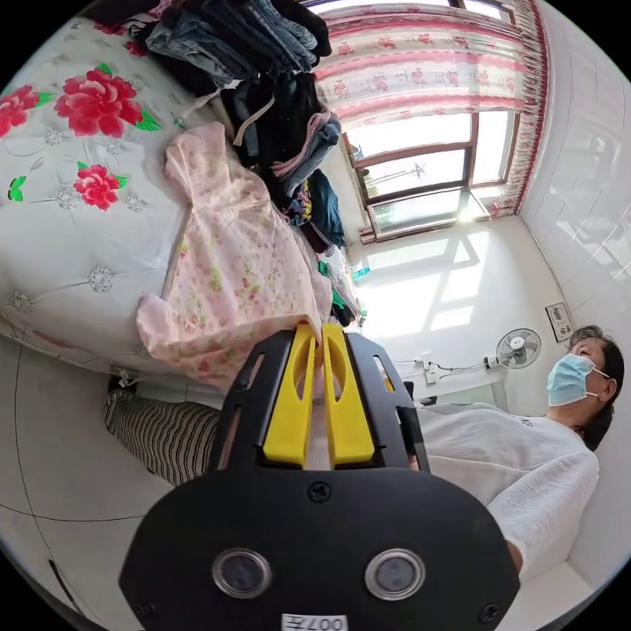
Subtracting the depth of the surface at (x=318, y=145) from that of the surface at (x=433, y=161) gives 131 centimeters.
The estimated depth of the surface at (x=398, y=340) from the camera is 217 centimeters.
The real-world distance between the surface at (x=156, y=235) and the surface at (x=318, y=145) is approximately 54 centimeters.
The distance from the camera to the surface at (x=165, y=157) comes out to 28 centimeters.
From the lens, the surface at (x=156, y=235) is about 26 centimeters away.
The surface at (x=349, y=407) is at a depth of 7 centimeters.
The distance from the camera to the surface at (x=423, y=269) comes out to 227 centimeters.
